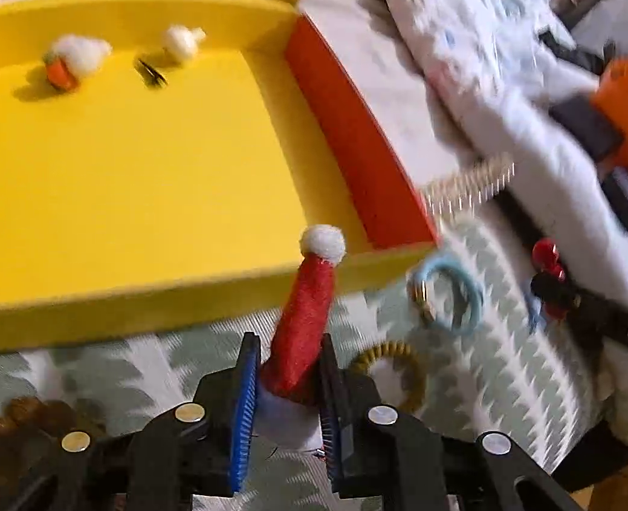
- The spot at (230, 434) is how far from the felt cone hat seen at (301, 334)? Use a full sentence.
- As the crow flies, the felt cone hat seen at (301, 334) to the spot at (230, 434) is 4.2cm.
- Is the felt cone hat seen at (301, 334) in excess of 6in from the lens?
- no
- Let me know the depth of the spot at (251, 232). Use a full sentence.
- The estimated depth of the spot at (251, 232) from the camera is 22.4cm.
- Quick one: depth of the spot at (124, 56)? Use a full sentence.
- From the viewpoint of this photo, the spot at (124, 56) is 25.6cm away.
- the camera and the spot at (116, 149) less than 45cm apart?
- yes
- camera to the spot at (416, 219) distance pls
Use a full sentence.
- The spot at (416, 219) has a depth from the camera of 21.6cm.
